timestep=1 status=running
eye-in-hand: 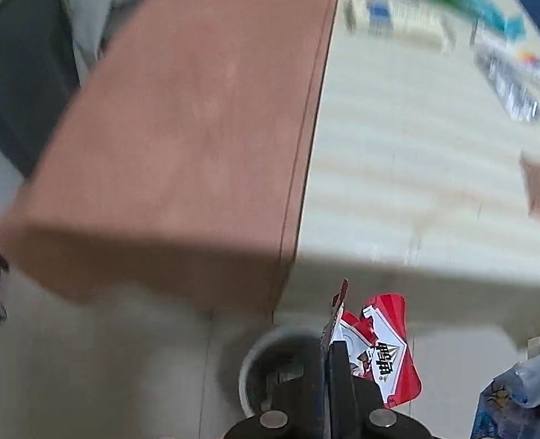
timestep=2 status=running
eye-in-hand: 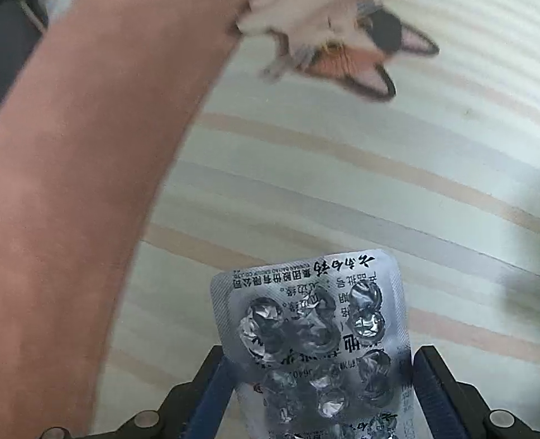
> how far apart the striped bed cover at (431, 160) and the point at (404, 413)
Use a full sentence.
The striped bed cover at (431, 160) and the point at (404, 413) sit about 0.20 m from each other.
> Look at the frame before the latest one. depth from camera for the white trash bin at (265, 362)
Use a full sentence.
Looking through the camera, the white trash bin at (265, 362) is about 0.70 m away.
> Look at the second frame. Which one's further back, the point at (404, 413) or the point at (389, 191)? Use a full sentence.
Between the point at (404, 413) and the point at (389, 191), the one lying at greater depth is the point at (389, 191).
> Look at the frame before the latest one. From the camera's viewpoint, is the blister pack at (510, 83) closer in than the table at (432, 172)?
no
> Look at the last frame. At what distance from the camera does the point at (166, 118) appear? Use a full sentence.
The point at (166, 118) lies at roughly 0.28 m from the camera.
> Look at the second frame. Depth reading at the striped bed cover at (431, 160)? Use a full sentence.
The distance from the camera to the striped bed cover at (431, 160) is 0.24 m.
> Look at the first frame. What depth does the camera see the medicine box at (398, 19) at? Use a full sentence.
The depth at the medicine box at (398, 19) is 0.44 m.
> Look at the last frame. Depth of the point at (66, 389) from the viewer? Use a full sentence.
Measured from the camera, the point at (66, 389) is 0.22 m away.
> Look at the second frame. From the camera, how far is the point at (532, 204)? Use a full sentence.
From where the picture was taken, the point at (532, 204) is about 0.22 m away.
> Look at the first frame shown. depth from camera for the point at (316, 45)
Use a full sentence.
The distance between the lens and the point at (316, 45) is 0.39 m.
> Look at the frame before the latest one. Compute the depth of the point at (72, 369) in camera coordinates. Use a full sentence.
Measured from the camera, the point at (72, 369) is 0.86 m away.
